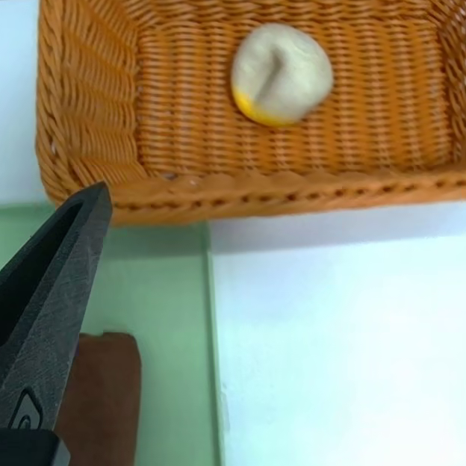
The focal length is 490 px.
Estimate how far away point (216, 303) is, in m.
0.33
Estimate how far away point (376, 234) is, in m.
0.34
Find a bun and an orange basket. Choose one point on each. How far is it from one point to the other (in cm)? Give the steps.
Bun: at (281, 74), depth ≈ 30.7 cm
Orange basket: at (89, 98), depth ≈ 28.8 cm
Difference in the image plane ≈ 11.8 cm
Depth difference = 30.7 - 28.8 = 1.9 cm
Straight-line distance = sqrt(difference in the image plane^2 + depth difference^2) = sqrt(11.8^2 + 1.9^2) = 12.0 cm
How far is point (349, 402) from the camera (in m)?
0.32
